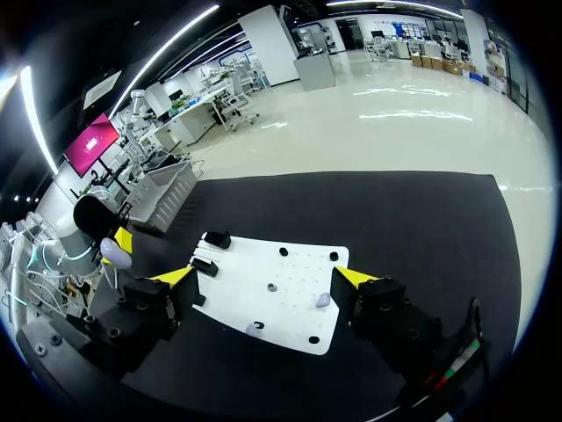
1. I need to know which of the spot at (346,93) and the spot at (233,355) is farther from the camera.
The spot at (346,93).
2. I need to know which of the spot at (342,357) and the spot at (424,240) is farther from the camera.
The spot at (424,240).
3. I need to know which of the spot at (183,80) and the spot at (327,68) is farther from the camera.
The spot at (183,80).
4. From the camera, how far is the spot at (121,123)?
~2.00 meters.
